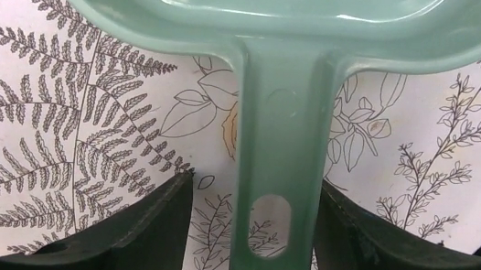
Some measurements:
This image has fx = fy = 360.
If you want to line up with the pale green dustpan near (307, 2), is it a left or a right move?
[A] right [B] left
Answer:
[A] right
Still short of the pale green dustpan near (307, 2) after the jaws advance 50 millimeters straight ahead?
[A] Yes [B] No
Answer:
[B] No
